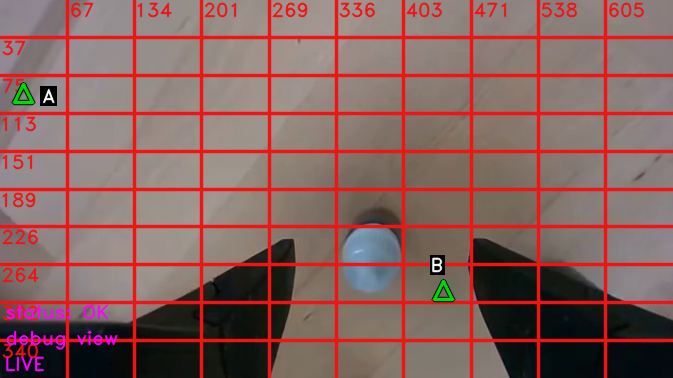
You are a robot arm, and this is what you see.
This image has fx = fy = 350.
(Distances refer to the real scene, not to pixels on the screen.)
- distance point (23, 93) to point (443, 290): 7.5 inches.
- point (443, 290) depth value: 5.3 inches.
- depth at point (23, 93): 5.7 inches.
